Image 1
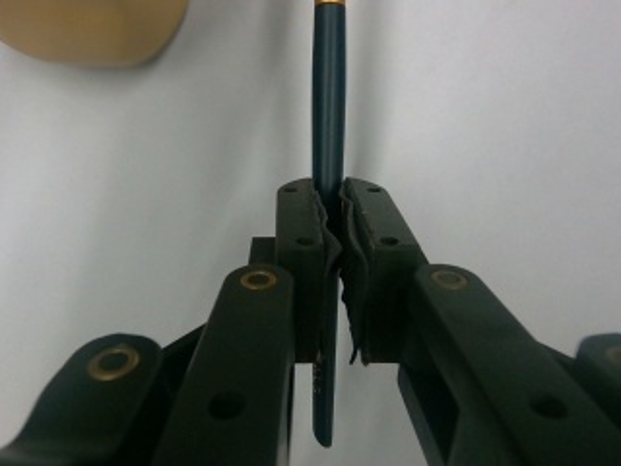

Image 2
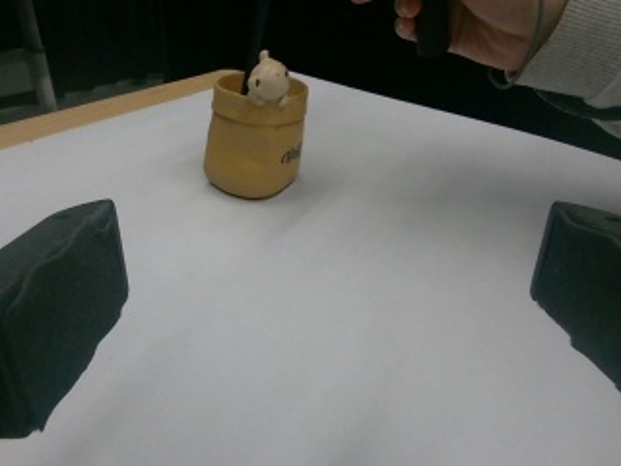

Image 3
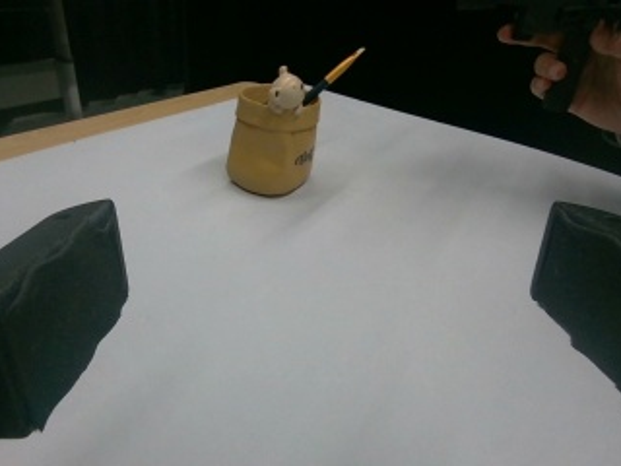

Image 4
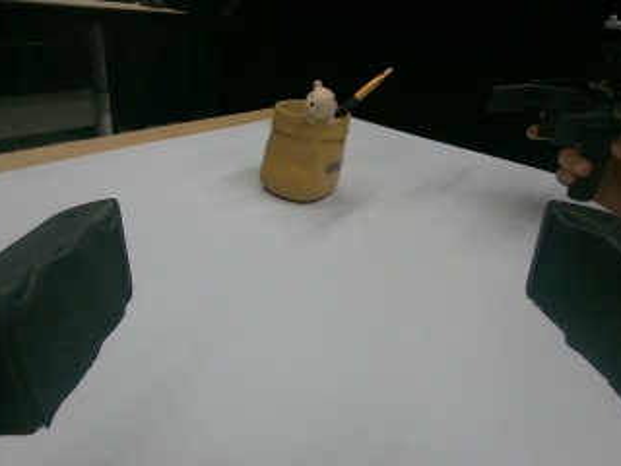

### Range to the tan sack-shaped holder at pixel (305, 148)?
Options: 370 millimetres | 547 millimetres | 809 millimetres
370 millimetres

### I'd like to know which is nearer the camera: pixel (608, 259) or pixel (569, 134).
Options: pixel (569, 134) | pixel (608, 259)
pixel (608, 259)

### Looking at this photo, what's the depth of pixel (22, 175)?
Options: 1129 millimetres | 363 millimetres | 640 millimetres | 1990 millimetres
363 millimetres

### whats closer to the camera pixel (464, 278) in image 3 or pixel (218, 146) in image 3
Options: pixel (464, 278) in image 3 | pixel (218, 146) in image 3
pixel (464, 278) in image 3

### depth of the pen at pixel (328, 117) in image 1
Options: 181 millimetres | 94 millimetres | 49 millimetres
94 millimetres

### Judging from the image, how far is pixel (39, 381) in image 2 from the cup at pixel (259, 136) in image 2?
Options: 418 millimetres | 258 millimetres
258 millimetres

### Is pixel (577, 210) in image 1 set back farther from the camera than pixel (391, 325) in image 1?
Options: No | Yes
Yes

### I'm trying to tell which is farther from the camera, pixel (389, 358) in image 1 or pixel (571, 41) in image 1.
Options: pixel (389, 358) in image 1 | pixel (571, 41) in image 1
pixel (571, 41) in image 1

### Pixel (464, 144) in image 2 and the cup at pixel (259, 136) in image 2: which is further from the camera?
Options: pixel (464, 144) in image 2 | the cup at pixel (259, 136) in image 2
pixel (464, 144) in image 2

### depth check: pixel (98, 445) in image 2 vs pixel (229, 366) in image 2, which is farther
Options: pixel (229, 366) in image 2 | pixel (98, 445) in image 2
pixel (229, 366) in image 2

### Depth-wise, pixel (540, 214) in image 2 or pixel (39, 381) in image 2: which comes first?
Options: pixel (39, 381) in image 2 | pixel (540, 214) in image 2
pixel (39, 381) in image 2

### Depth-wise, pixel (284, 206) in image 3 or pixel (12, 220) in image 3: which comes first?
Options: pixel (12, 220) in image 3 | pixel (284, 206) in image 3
pixel (12, 220) in image 3

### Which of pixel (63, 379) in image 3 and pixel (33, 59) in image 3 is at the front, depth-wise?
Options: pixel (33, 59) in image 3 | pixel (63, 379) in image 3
pixel (63, 379) in image 3

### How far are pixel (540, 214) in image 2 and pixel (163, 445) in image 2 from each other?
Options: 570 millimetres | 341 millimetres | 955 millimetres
341 millimetres

